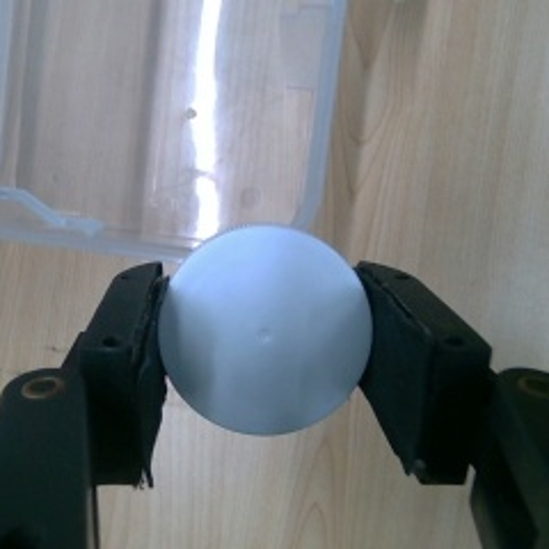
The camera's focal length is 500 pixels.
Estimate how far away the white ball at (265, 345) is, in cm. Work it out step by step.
Real size ≈ 3.9 cm
Edges: (265, 225), (265, 435)
Apparent size = 435 − 225 = 210 px
Depth = focal length × real size / apparent size = 500 × 3.9 / 210 = 9.3 cm
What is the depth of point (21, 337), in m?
0.32
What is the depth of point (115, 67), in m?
0.29
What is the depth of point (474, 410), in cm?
7.4
